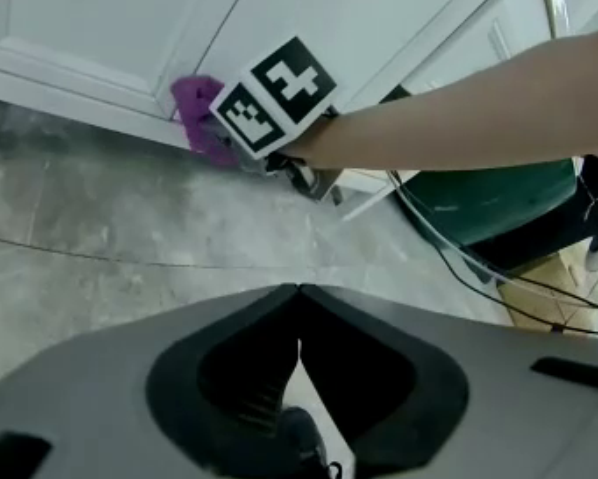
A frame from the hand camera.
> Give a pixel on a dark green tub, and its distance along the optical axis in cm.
(498, 197), 88.9 cm
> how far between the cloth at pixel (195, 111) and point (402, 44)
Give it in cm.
31.2 cm.
